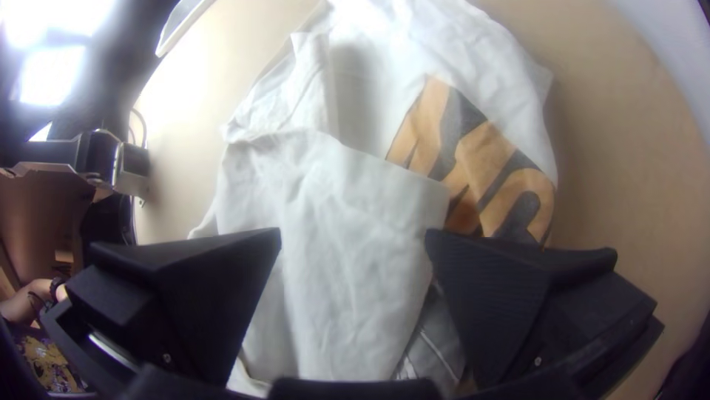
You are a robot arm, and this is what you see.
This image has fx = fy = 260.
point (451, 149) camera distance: 129 millimetres
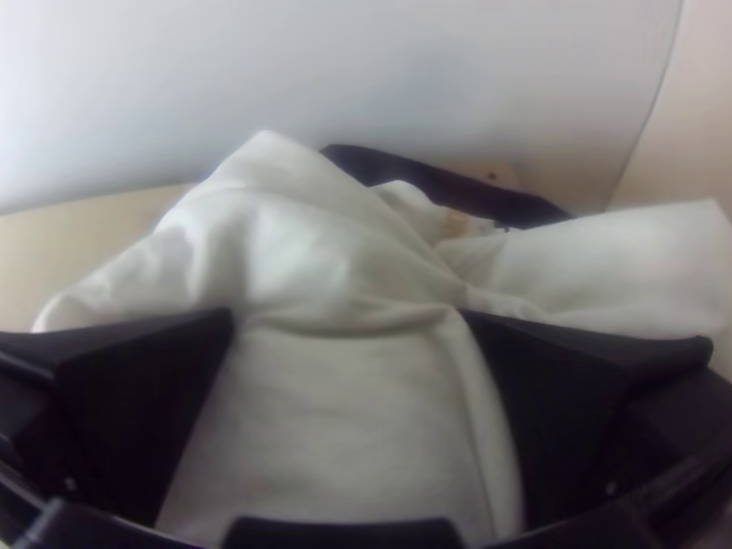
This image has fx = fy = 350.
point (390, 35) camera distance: 285 millimetres
